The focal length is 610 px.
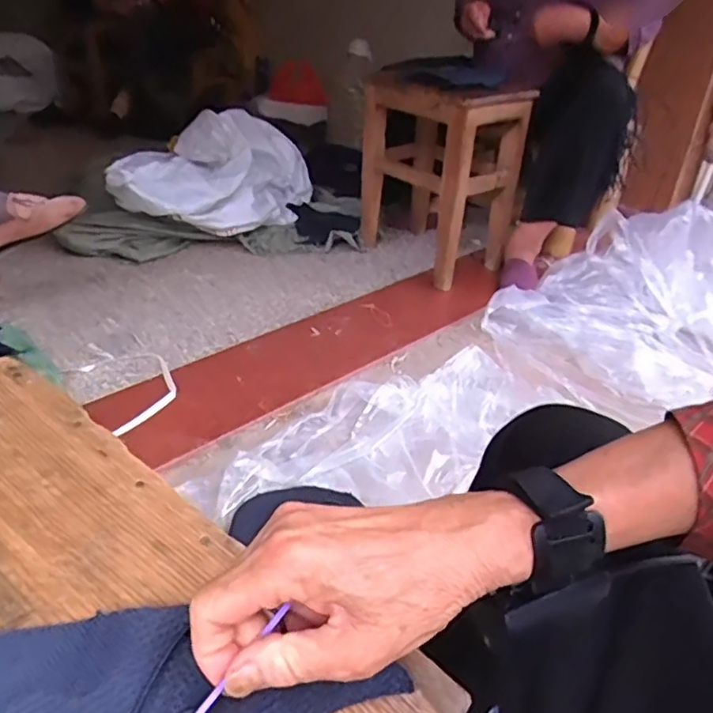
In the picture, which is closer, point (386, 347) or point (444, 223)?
point (386, 347)

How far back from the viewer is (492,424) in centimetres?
105.1

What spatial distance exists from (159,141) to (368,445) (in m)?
2.039

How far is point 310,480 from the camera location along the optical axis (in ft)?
2.976

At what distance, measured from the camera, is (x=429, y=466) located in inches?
38.39

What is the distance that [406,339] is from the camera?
123.2cm

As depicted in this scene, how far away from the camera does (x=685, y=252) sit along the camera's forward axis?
1.419 metres

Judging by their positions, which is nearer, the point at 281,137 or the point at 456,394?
the point at 456,394

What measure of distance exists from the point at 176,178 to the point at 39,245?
0.360 metres

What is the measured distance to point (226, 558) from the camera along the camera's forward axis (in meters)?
0.334

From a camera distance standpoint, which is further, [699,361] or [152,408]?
[699,361]

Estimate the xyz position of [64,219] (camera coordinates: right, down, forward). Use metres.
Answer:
(-0.512, -0.241, 1.068)

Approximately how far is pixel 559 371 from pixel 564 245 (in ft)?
1.522

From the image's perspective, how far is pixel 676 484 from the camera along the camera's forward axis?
0.283 m

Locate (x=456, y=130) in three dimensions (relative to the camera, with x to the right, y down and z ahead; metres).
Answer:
(0.193, -0.438, 1.178)

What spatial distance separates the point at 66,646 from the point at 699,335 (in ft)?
4.350

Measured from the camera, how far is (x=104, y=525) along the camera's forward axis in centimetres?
33.8

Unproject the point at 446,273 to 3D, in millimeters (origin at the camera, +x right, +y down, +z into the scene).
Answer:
(200, -186, 1360)

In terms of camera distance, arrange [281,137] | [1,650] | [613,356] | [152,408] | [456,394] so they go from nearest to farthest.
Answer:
[1,650], [152,408], [456,394], [613,356], [281,137]

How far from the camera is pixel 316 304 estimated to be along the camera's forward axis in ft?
4.270

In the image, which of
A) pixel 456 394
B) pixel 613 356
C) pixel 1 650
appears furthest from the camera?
pixel 613 356

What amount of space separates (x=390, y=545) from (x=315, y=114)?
7.124 feet

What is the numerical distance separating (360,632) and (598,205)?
5.162ft
